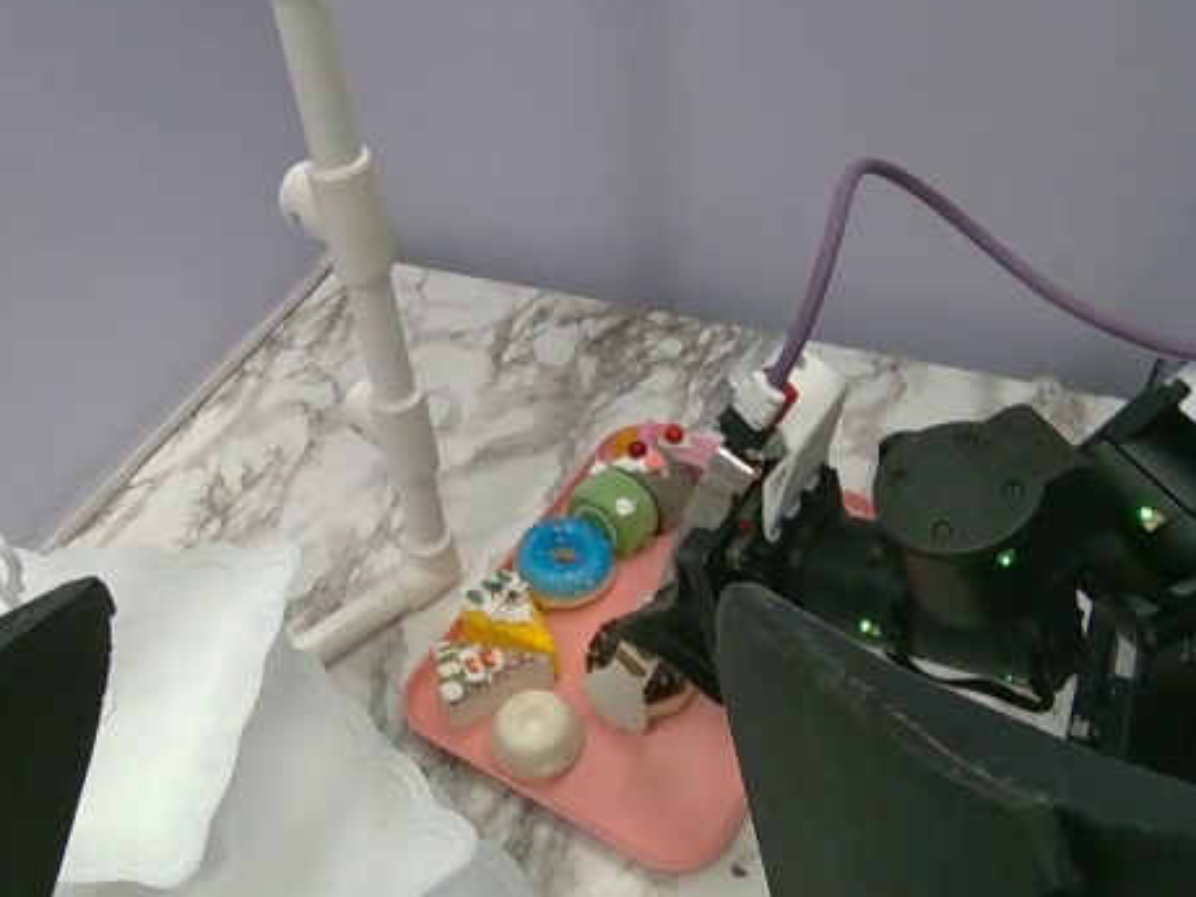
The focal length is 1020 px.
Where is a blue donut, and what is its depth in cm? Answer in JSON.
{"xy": [568, 557], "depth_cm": 69.8}
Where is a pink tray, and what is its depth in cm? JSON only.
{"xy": [661, 791], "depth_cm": 58.7}
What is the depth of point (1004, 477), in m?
0.357
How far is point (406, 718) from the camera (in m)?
0.638
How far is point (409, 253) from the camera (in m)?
1.072
